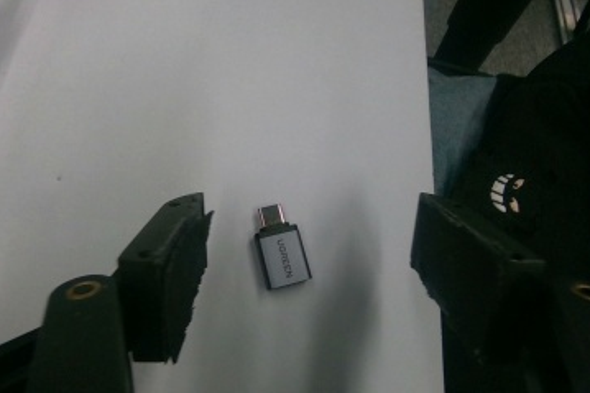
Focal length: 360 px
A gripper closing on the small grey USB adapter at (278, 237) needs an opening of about 1.4 cm.
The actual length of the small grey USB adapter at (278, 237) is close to 2.6 cm.
